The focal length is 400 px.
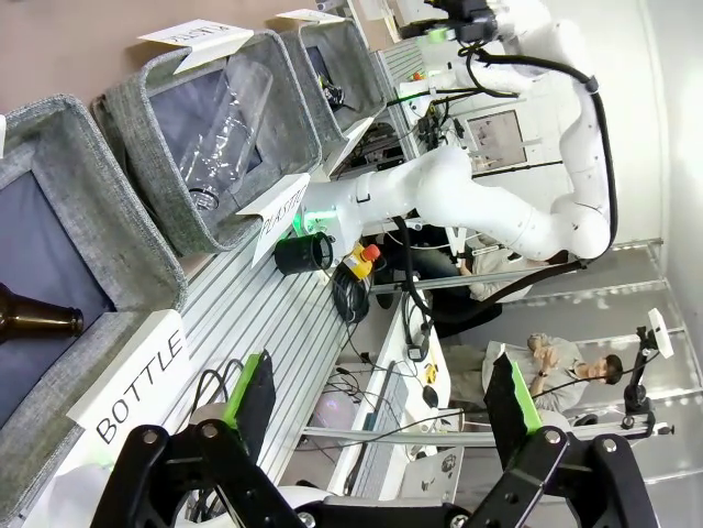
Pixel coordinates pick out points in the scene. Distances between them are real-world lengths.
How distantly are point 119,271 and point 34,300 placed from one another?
9.0cm

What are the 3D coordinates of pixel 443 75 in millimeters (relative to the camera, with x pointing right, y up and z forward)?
(450, 881, 1597)

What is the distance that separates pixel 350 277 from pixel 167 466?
943mm

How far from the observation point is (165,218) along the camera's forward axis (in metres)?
0.385

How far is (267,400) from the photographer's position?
0.131m

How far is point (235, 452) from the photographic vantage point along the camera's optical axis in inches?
3.50

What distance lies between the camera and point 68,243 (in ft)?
1.044

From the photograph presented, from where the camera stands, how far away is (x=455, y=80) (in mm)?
1565

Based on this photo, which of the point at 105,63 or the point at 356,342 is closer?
the point at 105,63

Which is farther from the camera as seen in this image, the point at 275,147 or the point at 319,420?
the point at 319,420

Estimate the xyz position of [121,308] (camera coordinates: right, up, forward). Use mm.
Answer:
(-217, -35, 350)

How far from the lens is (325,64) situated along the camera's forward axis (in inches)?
29.86

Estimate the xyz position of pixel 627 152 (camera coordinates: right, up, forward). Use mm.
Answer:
(2074, 874, 2284)

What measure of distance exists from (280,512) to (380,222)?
0.878 metres

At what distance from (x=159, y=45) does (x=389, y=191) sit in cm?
53.6

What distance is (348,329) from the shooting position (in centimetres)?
103.0

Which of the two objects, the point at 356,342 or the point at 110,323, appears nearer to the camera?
the point at 110,323

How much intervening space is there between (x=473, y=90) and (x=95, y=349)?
1709 mm

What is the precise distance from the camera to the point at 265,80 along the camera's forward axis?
54.4cm

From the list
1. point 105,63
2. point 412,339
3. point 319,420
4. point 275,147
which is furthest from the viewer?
point 412,339

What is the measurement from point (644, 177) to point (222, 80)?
10.016ft

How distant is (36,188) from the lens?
292 mm

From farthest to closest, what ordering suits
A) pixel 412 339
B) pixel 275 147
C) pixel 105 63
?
pixel 412 339 → pixel 275 147 → pixel 105 63
